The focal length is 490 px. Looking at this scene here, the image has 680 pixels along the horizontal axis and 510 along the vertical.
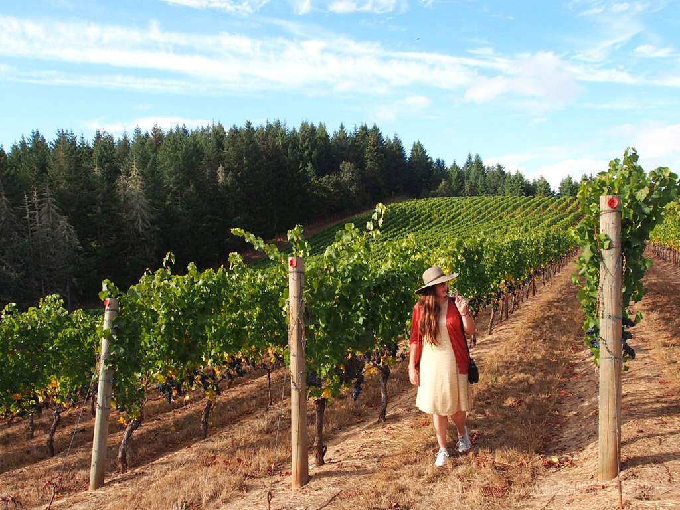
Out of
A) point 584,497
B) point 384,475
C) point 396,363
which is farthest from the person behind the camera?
point 396,363

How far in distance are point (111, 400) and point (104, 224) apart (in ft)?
115

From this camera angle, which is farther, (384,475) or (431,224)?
(431,224)

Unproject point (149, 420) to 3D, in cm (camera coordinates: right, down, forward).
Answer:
(-342, 296, 878)

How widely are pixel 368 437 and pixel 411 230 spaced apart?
2032 inches

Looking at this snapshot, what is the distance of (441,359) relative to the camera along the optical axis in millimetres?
4184

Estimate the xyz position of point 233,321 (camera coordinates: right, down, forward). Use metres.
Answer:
(-1.73, 1.08, 7.93)

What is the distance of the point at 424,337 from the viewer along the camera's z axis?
421cm

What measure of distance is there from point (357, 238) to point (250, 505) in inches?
121

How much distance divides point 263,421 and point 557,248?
73.9 ft

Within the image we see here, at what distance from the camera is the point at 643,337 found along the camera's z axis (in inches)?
378

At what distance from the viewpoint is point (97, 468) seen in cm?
550

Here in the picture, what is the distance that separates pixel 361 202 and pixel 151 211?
33887 millimetres

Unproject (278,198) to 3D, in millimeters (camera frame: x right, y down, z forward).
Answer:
(-7381, -6743, 58781)

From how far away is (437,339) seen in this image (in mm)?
4176

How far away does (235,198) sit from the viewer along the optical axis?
51.5m

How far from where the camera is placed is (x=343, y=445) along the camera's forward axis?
18.6 feet

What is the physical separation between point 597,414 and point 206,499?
4175 mm

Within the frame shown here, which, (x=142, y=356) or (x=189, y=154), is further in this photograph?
(x=189, y=154)

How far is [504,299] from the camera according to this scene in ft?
49.6

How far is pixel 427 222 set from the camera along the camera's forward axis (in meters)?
58.9

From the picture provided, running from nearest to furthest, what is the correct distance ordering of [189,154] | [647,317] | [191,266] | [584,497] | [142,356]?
[584,497] < [142,356] < [191,266] < [647,317] < [189,154]

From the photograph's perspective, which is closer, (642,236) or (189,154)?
(642,236)
